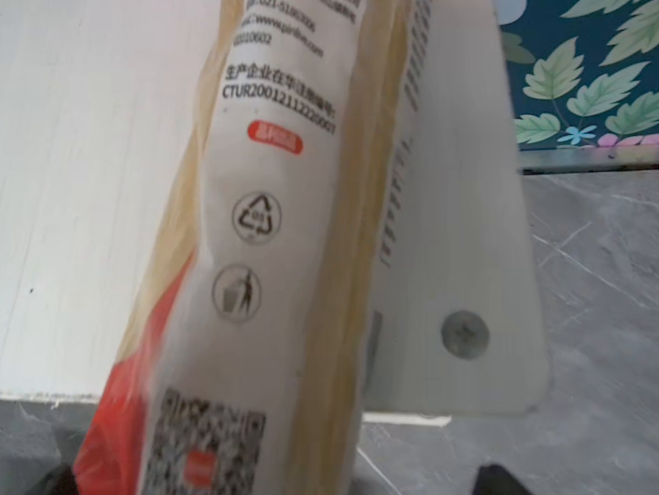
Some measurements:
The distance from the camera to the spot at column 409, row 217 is 14.2 cm.
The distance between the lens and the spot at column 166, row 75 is 17.8 cm.
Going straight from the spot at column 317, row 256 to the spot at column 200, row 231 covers 2.6 cm.
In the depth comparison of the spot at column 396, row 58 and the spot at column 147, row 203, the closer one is the spot at column 396, row 58.
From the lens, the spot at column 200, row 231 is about 9.7 cm away.
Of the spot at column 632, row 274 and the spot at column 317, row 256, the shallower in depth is the spot at column 317, row 256.
